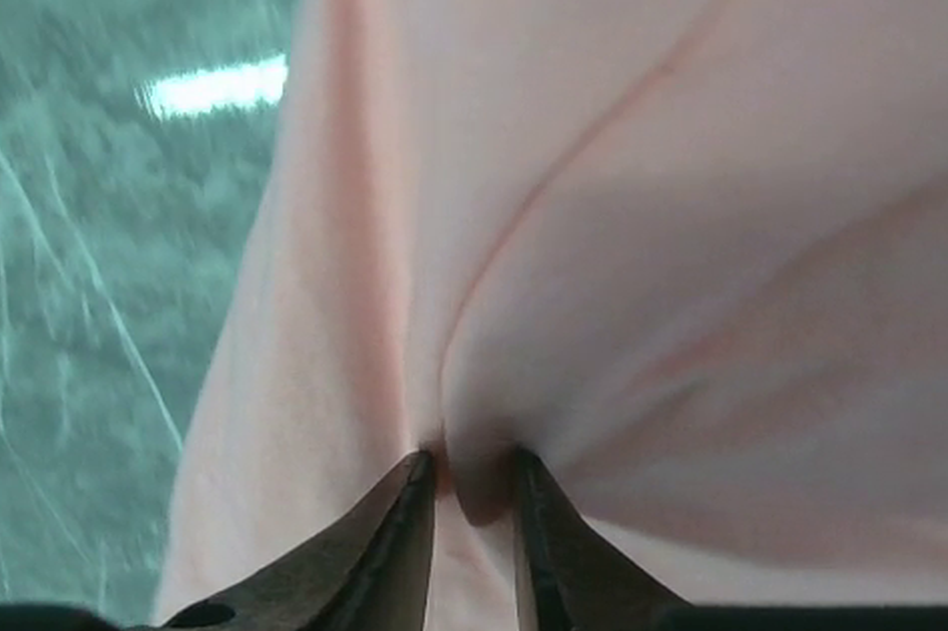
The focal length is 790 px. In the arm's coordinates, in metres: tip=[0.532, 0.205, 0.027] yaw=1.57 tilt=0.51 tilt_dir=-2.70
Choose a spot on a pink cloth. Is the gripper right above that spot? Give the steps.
Pink cloth: at (716, 201)
Going straight down, the gripper lands at: (473, 466)
Gap right in the picture ~ 0.040 m
Gap up in the picture ~ 0.053 m
Picture right, in the arm's axes = (cos(yaw), sin(yaw)) = (cos(1.57), sin(1.57)) = (0.001, 1.000)
Picture up, in the arm's axes = (-sin(yaw), cos(yaw)) = (-1.000, 0.001)
Move = gap right * picture right + gap up * picture up = 0.040 * (0.001, 1.000) + 0.053 * (-1.000, 0.001) = (-0.053, 0.040) m
New position = tip + move = (0.532, 0.205) + (-0.053, 0.040) = (0.479, 0.245) m
Length of the move = sqrt((-0.053)**2 + 0.040**2) = 0.066 m
Lined up (within 0.02 m)? 0.066 >= 0.02, so no
